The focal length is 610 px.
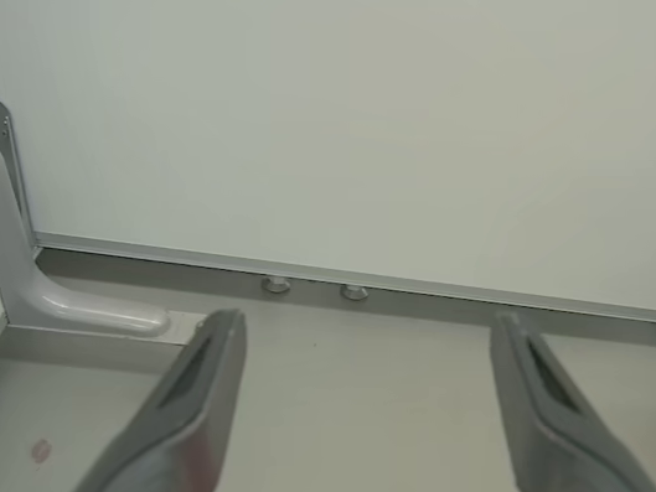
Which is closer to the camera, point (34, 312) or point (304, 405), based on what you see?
point (34, 312)

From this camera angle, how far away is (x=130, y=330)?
61.2 cm

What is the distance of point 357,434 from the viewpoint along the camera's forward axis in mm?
641

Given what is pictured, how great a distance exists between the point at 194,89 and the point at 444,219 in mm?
306

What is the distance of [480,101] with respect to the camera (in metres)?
0.616

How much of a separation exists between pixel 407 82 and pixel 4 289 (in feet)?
1.423

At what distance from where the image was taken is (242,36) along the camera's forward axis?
1.899ft

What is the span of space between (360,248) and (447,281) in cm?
12.2

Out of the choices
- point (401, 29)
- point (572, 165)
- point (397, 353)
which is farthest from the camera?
point (397, 353)

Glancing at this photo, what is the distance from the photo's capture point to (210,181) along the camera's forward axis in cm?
66.8

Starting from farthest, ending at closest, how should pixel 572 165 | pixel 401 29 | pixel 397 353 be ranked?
pixel 397 353 > pixel 572 165 > pixel 401 29

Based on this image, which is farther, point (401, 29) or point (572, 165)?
point (572, 165)

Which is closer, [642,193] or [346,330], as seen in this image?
[642,193]

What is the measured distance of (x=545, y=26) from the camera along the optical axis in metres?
0.574

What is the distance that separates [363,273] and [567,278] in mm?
258

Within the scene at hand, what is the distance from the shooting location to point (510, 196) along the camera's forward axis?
26.76 inches

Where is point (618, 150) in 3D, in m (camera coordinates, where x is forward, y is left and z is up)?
(0.647, -0.316, 0.104)

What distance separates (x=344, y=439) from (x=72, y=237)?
1.273 feet

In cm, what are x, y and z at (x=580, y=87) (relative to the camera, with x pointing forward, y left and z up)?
(60.6, -25.6, 16.0)

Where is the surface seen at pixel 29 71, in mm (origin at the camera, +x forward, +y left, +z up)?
(597, 283, 167)

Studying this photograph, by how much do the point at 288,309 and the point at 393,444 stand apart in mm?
236

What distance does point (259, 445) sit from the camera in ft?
2.011

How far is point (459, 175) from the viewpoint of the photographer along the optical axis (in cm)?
66.5
